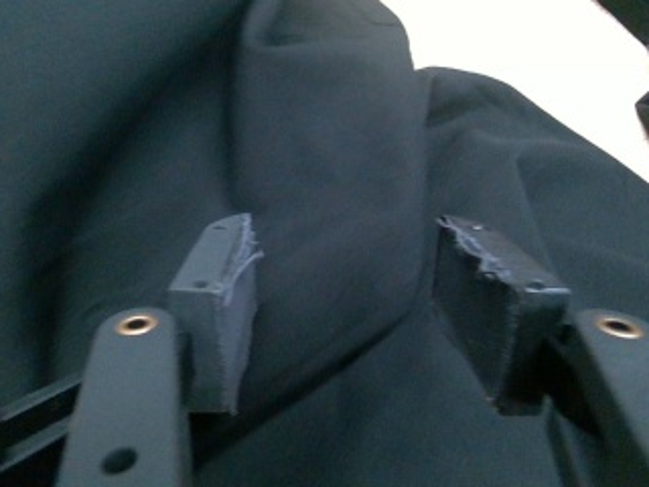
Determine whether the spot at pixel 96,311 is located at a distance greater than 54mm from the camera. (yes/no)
Yes.

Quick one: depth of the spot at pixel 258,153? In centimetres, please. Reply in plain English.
The spot at pixel 258,153 lies at roughly 15.9cm from the camera.

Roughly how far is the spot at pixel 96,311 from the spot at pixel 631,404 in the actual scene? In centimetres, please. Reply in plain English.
The spot at pixel 631,404 lies at a distance from the spot at pixel 96,311 of about 11.7cm.

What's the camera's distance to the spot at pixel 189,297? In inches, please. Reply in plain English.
The distance between the lens and the spot at pixel 189,297 is 2.7in.

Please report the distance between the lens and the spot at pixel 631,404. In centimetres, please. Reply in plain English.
The z-distance from the camera to the spot at pixel 631,404 is 5.4cm.

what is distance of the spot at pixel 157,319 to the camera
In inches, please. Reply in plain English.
In camera coordinates, the spot at pixel 157,319 has a depth of 2.7in.

